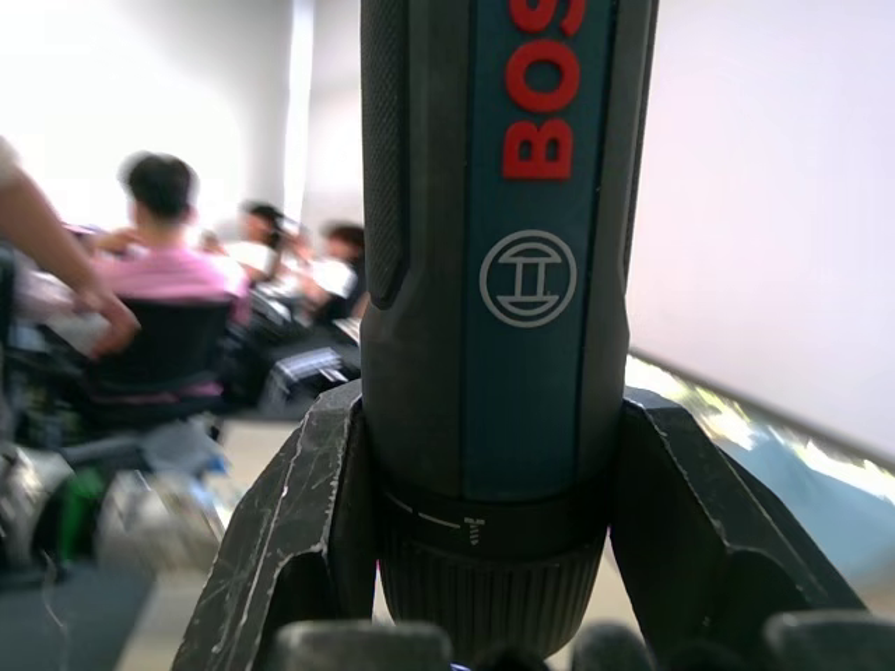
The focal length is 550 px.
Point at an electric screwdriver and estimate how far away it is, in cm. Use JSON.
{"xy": [505, 105], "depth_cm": 5.9}
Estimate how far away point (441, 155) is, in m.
0.06
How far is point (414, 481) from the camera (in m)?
0.07
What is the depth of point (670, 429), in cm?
7.1
